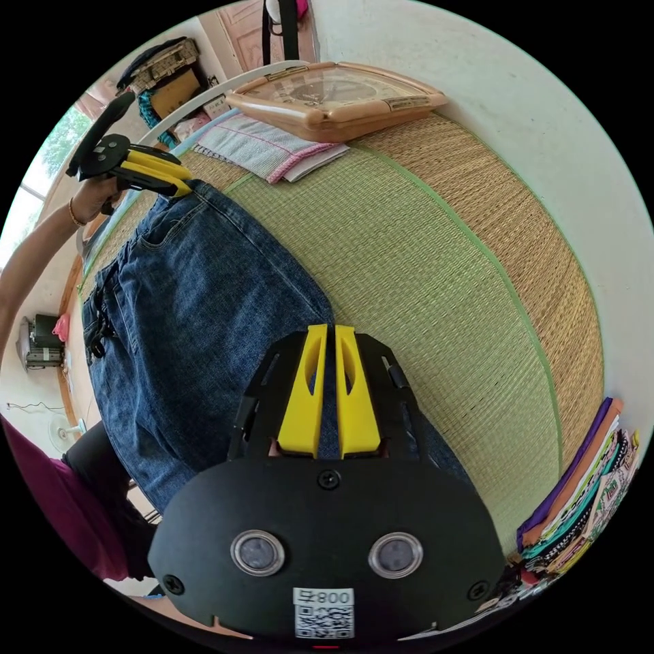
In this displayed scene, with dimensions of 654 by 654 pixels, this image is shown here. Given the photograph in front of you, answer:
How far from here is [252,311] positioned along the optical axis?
19.4cm

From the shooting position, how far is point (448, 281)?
0.191 meters

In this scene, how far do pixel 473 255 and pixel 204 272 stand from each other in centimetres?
33.1

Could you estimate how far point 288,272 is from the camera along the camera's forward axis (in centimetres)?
19.5

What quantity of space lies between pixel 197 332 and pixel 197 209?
0.176m

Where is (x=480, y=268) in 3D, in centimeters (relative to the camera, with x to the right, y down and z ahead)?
(18.8, -7.9, 18.7)

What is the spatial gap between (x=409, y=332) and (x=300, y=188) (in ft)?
0.746

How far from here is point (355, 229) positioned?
0.202m

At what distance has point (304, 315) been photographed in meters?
0.192

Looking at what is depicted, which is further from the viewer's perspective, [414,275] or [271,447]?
[414,275]

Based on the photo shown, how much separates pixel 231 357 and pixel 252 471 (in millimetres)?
173

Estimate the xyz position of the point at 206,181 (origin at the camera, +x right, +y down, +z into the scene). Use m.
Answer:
(-0.213, -0.258, 0.225)

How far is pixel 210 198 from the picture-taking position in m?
0.203

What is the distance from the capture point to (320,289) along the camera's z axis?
192 millimetres

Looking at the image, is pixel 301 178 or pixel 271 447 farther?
pixel 301 178

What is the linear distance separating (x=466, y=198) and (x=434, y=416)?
297 millimetres

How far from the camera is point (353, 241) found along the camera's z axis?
0.202m

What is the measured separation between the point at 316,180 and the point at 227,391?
28.7 cm

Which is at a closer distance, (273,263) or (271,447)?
(271,447)

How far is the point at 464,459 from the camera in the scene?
7.02 inches

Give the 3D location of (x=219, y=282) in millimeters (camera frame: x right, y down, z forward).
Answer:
(-127, -57, 195)
